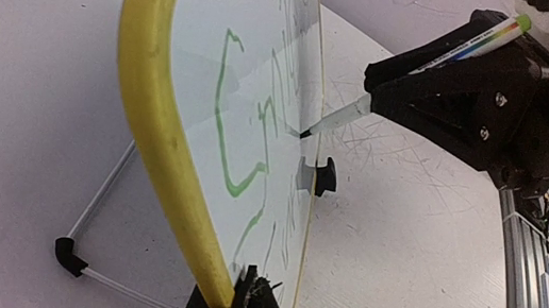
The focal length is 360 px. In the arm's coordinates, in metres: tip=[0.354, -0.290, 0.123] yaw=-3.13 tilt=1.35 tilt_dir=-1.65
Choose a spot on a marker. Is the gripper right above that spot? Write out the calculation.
Marker: pixel (514, 27)
Going straight down, the gripper lands at: (235, 291)
Offset right in the image ≈ 0.112 m
Offset up in the image ≈ 0.094 m
Image right, in the arm's axes = (cos(yaw), sin(yaw)) = (cos(-3.13), sin(-3.13)) = (-1.000, -0.012)
Image up, in the arm's axes = (-sin(yaw), cos(yaw)) = (0.012, -1.000)
Move = offset right × image right + offset up × image up = 0.112 × (-1.000, -0.012) + 0.094 × (0.012, -1.000) = (-0.111, -0.095) m
New position = tip + move = (0.354, -0.290) + (-0.111, -0.095) = (0.243, -0.385) m
Length of the move = √((-0.111)² + (-0.095)²) = 0.146 m
Lined up (within 0.02 m)? 0.146 ≥ 0.02, so no
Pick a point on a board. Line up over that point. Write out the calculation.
Board: pixel (220, 66)
Going straight down, the gripper lands at: (235, 291)
Offset right in the image ≈ -0.025 m
Offset up in the image ≈ 0.025 m
Image right, in the arm's axes = (cos(yaw), sin(yaw)) = (cos(-3.13), sin(-3.13)) = (-1.000, -0.012)
Image up, in the arm's axes = (-sin(yaw), cos(yaw)) = (0.012, -1.000)
Move = offset right × image right + offset up × image up = -0.025 × (-1.000, -0.012) + 0.025 × (0.012, -1.000) = (0.025, -0.025) m
New position = tip + move = (0.354, -0.290) + (0.025, -0.025) = (0.379, -0.315) m
Length of the move = √(0.025² + (-0.025)²) = 0.035 m
Already lined up (within 0.02 m)? 0.035 ≥ 0.02, so no
